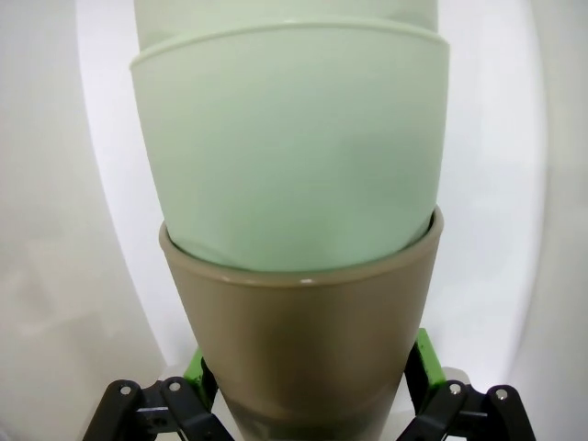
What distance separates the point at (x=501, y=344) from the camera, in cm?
20.7
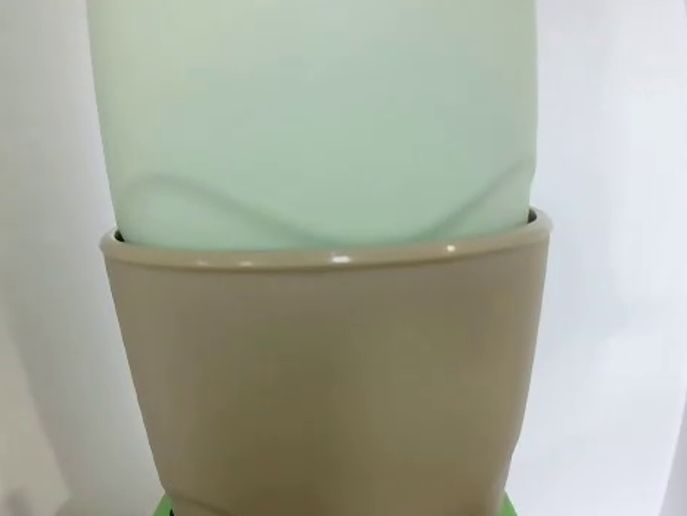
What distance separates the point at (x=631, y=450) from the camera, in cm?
26.1
